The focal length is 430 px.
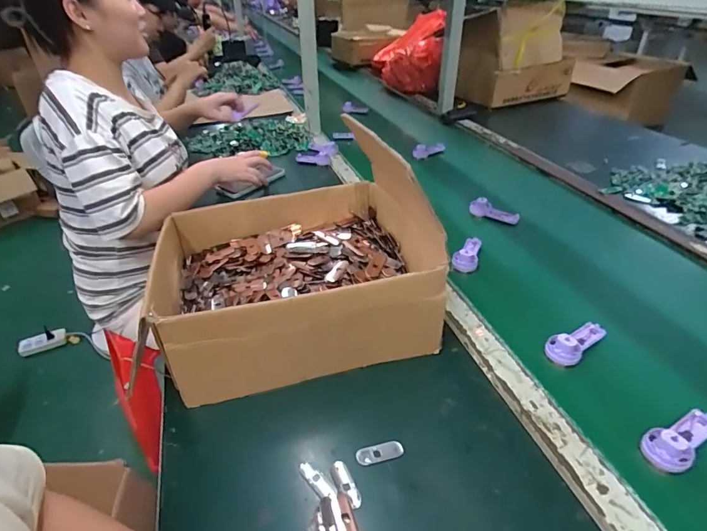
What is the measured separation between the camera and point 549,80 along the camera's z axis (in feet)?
4.62

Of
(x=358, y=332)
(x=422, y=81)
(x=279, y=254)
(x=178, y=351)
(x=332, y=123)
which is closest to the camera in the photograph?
(x=178, y=351)

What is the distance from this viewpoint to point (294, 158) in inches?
44.24

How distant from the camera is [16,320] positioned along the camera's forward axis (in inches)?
63.94

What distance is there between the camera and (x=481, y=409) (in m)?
0.52

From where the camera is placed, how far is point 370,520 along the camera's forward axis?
0.42 metres

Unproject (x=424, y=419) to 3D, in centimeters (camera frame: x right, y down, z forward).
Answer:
(7.9, 17.6, 50.6)

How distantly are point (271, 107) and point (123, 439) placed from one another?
3.805 feet

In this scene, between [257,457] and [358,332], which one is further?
[358,332]

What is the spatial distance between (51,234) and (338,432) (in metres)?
2.06

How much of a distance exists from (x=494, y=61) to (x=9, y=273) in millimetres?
2030

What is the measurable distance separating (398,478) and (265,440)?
0.15 meters

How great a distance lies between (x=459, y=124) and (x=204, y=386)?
3.565 feet

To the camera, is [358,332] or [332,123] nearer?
[358,332]

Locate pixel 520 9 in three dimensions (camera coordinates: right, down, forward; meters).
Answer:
(0.455, -0.706, 1.258)

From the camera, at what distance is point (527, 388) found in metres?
0.54

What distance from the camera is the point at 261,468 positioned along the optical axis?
0.46 meters

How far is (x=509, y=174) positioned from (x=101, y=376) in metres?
1.40

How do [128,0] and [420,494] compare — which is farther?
[128,0]

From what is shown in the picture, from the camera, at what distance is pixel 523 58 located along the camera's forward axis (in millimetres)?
1356

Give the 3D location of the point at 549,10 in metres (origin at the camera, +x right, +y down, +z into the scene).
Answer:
(0.538, -0.706, 1.270)

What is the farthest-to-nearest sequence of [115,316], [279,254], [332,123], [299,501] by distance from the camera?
1. [332,123]
2. [115,316]
3. [279,254]
4. [299,501]

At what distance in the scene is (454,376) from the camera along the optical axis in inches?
22.01
